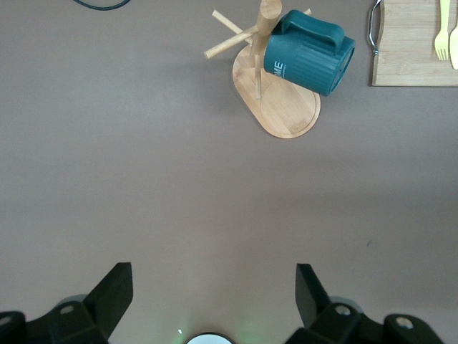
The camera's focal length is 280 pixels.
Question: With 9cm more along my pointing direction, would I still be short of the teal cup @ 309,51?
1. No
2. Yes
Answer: 2

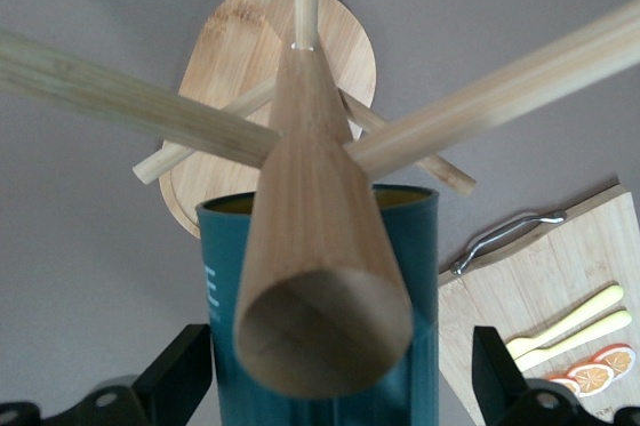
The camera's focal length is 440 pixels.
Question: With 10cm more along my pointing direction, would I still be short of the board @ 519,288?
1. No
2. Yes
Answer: 2

